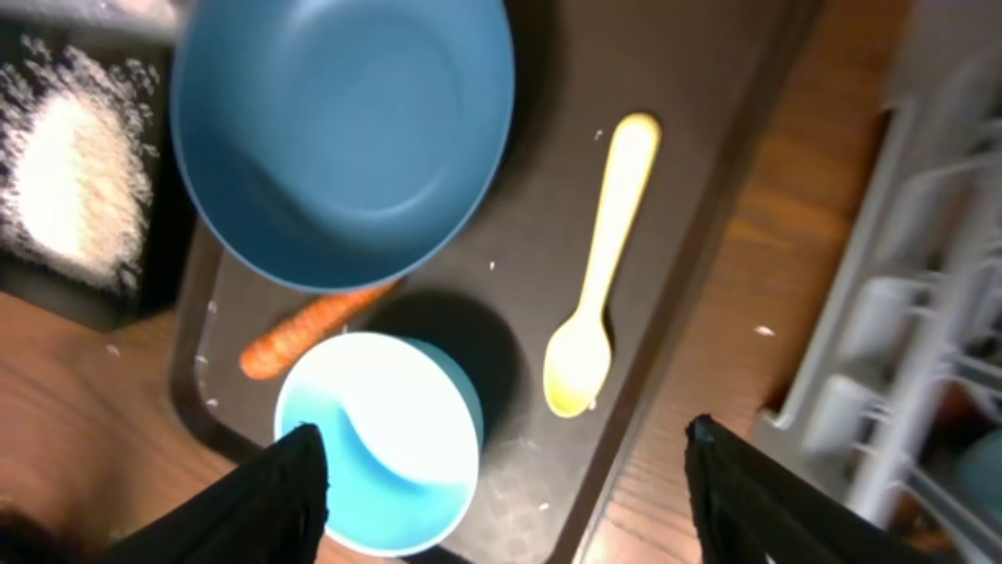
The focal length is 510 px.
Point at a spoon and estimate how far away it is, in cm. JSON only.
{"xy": [580, 351], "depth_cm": 27.3}
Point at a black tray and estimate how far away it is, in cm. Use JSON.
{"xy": [680, 60], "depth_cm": 25.7}
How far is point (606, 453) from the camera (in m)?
0.277
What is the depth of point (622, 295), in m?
0.272
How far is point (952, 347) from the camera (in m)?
0.150
